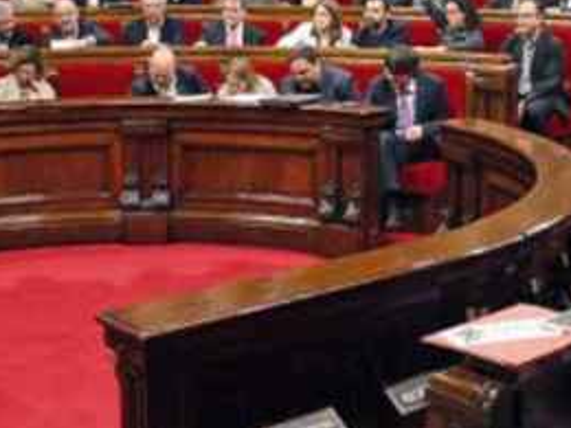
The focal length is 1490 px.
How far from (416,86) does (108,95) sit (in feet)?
6.62

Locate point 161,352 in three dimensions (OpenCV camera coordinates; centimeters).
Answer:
(-28, 31, 338)

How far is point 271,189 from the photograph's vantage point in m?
7.71

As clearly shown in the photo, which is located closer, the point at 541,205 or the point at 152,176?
the point at 541,205

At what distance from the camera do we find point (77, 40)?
31.8 feet

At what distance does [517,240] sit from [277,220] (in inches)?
143

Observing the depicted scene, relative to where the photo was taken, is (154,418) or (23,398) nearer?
(154,418)

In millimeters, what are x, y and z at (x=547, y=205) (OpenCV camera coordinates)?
(815, -27, 4604)

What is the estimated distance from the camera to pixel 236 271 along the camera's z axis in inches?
286

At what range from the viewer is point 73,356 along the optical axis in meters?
5.90

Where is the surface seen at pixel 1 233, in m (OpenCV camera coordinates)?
(-1.43, 0.10, 7.62)

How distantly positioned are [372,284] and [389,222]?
4241mm

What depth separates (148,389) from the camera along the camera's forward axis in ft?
11.2

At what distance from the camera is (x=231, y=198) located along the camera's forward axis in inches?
306

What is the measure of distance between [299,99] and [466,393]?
4973mm

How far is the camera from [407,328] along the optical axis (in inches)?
152

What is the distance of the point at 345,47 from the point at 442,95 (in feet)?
4.06

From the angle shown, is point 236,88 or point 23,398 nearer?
point 23,398

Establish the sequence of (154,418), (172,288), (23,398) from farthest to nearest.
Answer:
1. (172,288)
2. (23,398)
3. (154,418)

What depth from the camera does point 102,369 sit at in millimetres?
5713

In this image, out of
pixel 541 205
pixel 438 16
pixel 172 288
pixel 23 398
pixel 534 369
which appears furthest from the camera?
pixel 438 16

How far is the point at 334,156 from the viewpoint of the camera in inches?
294

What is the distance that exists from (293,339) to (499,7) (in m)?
8.03
